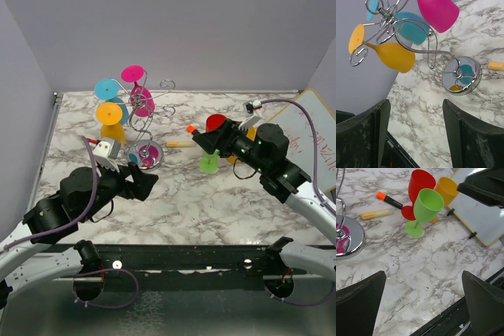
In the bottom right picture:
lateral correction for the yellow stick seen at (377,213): Left 18.2cm.
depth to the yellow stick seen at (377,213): 49.8cm.
